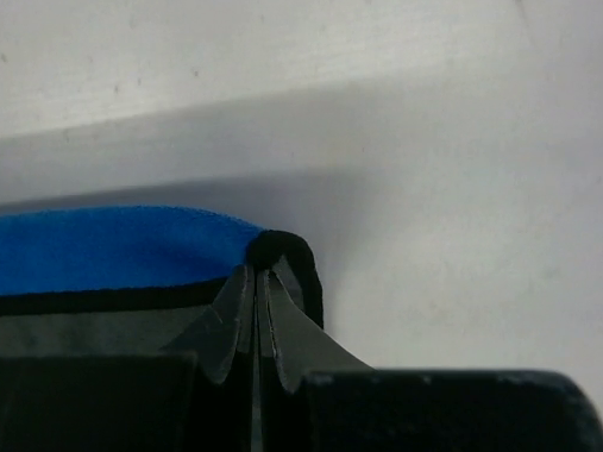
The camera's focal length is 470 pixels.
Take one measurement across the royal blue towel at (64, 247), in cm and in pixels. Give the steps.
Actual size ~ 4.3 cm
Endpoints: (62, 211), (67, 290)
Size in the image = sqrt((67 - 62)**2 + (290 - 211)**2) = 79 px
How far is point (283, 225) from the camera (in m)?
0.249
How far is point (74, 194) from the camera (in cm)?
26.2
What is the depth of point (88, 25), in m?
0.237
